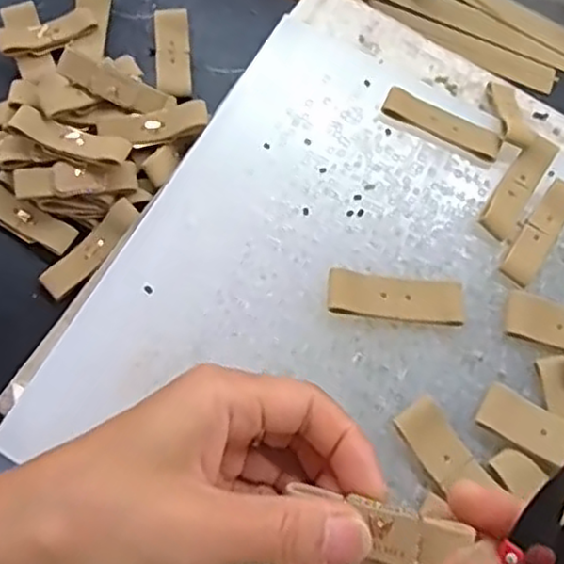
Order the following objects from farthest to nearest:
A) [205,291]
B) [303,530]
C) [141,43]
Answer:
[141,43] → [205,291] → [303,530]

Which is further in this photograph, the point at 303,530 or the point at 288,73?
the point at 288,73

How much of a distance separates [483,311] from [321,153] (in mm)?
109

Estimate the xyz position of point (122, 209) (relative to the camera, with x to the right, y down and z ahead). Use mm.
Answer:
(-84, -39, 367)

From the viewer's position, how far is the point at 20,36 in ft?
1.285

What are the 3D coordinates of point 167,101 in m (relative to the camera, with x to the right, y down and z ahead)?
(-0.065, -0.102, 0.382)

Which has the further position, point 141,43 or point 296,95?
point 141,43

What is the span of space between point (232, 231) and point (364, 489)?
0.139 metres

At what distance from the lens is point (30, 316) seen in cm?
36.6

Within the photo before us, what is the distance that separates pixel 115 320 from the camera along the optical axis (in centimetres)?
32.2

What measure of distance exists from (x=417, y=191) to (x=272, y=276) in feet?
0.281

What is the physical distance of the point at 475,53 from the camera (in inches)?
16.97

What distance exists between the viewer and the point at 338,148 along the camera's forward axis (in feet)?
1.159

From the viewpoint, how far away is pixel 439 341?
33.3 cm

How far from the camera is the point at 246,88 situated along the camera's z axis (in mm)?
358

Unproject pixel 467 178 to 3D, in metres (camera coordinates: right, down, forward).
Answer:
(0.095, -0.054, 0.354)

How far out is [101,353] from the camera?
31.8 centimetres

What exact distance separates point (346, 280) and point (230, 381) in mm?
106

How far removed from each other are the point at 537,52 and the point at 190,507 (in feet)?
1.152

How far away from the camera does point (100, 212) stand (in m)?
0.369

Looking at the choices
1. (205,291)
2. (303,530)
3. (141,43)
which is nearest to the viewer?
(303,530)

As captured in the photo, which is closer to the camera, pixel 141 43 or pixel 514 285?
pixel 514 285

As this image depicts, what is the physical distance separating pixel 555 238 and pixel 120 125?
0.231 meters
